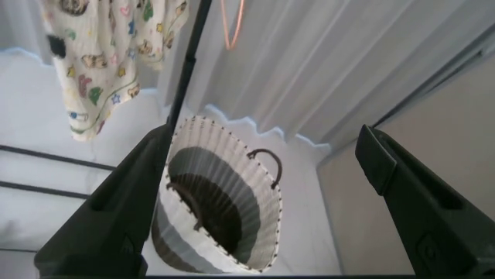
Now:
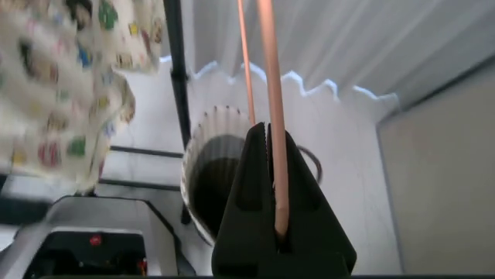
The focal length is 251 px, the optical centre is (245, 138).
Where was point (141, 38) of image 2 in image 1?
[161, 37]
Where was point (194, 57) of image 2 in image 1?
[166, 91]
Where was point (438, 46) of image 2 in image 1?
[355, 104]
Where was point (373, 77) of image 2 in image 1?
[311, 127]
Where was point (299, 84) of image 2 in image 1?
[253, 127]
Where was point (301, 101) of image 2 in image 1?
[255, 141]
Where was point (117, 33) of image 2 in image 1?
[149, 25]
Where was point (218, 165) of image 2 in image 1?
[184, 181]
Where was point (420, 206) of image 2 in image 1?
[355, 228]
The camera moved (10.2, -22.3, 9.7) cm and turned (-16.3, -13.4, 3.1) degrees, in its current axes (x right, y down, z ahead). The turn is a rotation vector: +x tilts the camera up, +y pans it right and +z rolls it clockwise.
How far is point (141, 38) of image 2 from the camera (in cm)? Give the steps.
Same point in image 1: (161, 37)
Lens distortion: small
Without the rotation = (161, 37) rotated by (16.3, 13.4, -3.1) degrees = (206, -46)
Parallax in y = -46 - 38 = -84 px
Pixels from centre = -46 - 138 = -184 px
Depth = (focal length * move down - pixels from centre * move ahead) / parallax = (251 * (-22.3) - (-184) * 9.7) / (-84) = (-5597.3 - (-1784.8)) / (-84) = -3812.5 / (-84) = 45.4 cm
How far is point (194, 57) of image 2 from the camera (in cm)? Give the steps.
Same point in image 1: (166, 91)
Lens distortion: small
Without the rotation = (166, 91) rotated by (16.3, 13.4, -3.1) degrees = (219, 18)
Parallax in y = 18 - 57 = -39 px
Pixels from centre = 18 - 138 = -120 px
Depth = (focal length * move down - pixels from centre * move ahead) / parallax = (251 * (-22.3) - (-120) * 9.7) / (-39) = (-5597.3 - (-1164)) / (-39) = -4433.3 / (-39) = 113.7 cm
